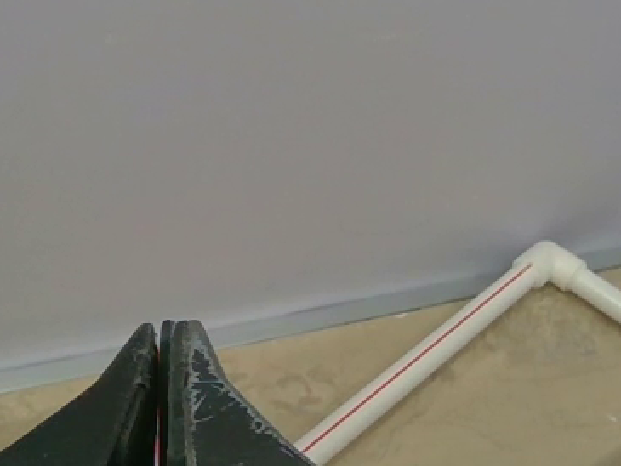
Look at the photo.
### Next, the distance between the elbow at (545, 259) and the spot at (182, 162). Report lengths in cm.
It's about 37.0 centimeters.

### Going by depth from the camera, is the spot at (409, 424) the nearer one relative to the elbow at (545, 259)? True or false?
True

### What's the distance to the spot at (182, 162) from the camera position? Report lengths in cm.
50.7 centimeters, roughly.

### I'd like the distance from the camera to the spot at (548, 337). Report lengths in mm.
Somewhere near 677 millimeters.

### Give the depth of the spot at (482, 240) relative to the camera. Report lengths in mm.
706 millimeters.

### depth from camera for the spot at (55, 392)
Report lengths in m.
Around 0.546 meters.

